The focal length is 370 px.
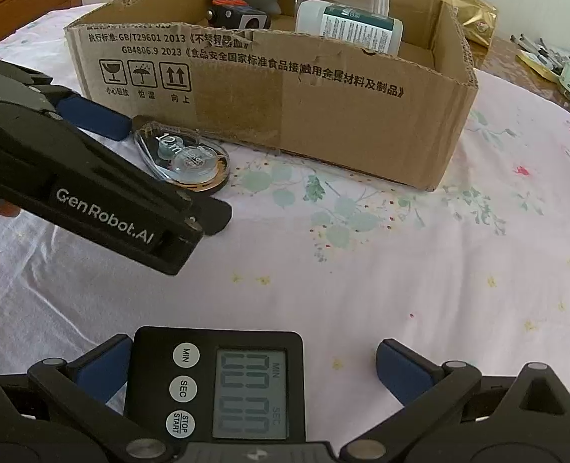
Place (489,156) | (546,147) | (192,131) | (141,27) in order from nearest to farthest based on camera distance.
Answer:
(141,27) → (192,131) → (489,156) → (546,147)

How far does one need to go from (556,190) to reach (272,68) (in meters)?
0.234

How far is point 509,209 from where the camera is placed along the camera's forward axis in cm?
21.5

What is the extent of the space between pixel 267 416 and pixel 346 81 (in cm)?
15.4

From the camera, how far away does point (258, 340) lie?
0.469 feet

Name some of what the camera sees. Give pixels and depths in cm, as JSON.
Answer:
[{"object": "digital timer", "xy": [215, 387], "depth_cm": 12.9}]

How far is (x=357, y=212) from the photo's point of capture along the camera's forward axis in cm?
20.0

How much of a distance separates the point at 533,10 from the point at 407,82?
131.0 cm

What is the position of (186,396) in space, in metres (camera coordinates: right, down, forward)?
(-0.036, 0.061, 0.126)

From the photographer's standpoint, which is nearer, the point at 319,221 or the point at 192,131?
the point at 319,221

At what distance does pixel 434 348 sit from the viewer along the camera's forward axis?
0.502 feet

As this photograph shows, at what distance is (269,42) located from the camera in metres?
0.168

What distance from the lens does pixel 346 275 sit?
17.5 cm

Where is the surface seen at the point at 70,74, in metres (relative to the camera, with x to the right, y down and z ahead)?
(-0.197, -0.151, 0.285)

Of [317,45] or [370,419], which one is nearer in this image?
[370,419]

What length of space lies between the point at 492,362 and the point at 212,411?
12.8cm

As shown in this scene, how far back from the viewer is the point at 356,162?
20.8 centimetres

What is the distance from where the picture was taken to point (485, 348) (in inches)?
6.04
